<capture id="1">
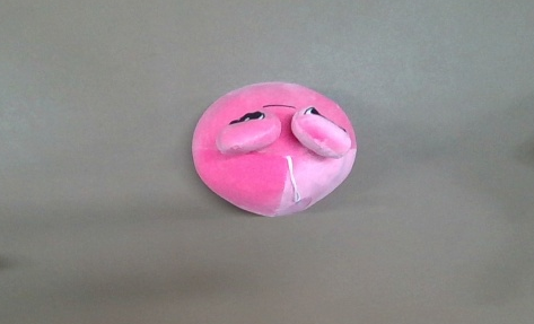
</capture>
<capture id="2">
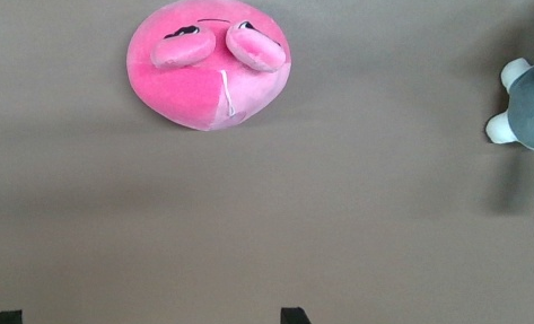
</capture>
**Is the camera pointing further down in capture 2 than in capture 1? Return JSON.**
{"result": "yes"}

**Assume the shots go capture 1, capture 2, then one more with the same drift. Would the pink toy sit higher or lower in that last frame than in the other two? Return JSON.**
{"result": "higher"}

